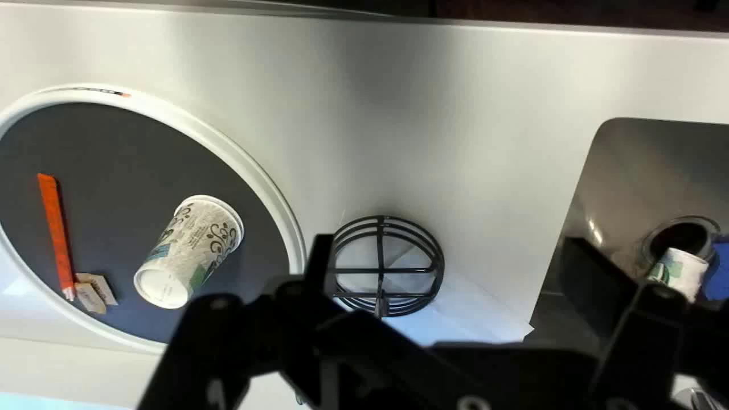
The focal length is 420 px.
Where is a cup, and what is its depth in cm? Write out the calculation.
Position in the image: (191, 250)
Edge pixels: (143, 298), (228, 204)
Apparent span = √((228 - 143)² + (298 - 204)²) = 127 px
True span ≈ 14.4 cm
Depth = focal length × true span / apparent span = 420 × 14.4 / 127 = 47.6 cm
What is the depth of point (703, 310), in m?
0.117
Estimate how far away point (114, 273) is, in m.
0.633
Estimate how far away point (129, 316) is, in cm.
68.6
